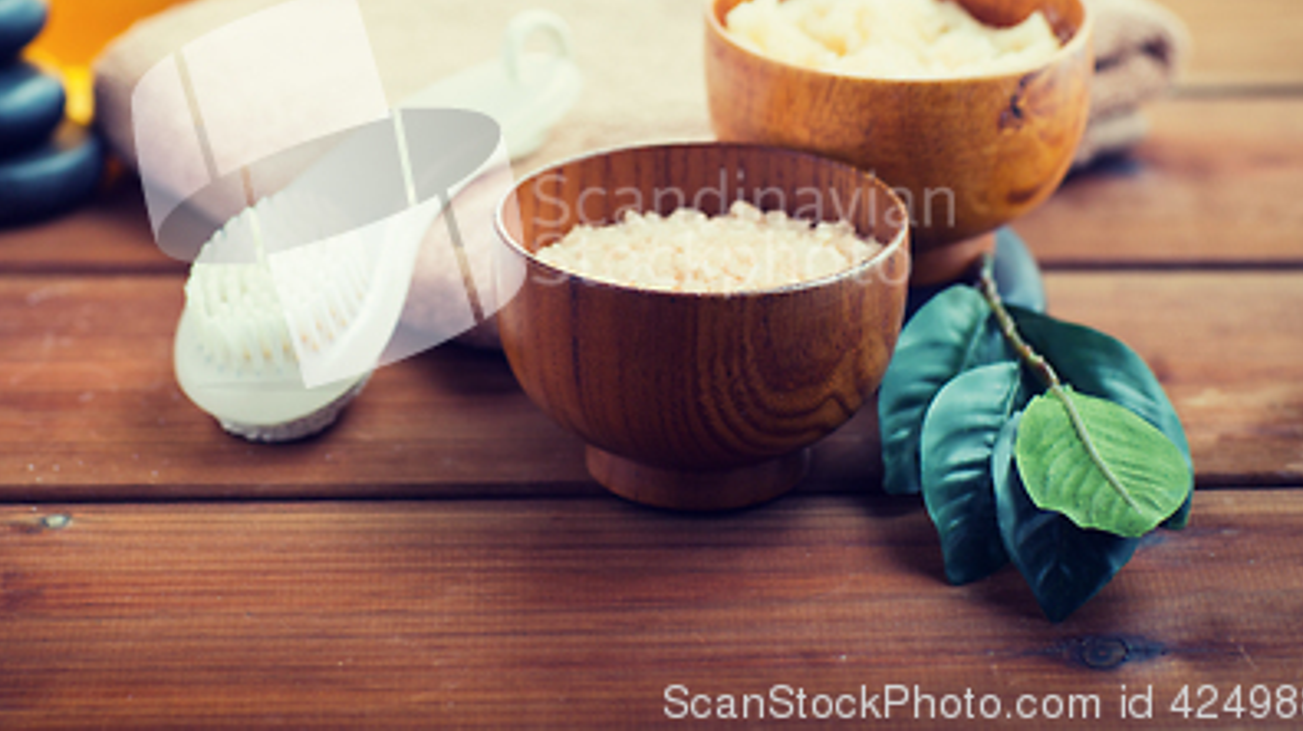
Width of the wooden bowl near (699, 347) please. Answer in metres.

around 0.098 m

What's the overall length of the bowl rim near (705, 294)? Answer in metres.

around 0.103 m

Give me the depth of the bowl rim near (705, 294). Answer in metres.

around 0.576 m

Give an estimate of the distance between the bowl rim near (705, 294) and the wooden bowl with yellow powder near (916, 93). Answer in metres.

around 0.110 m

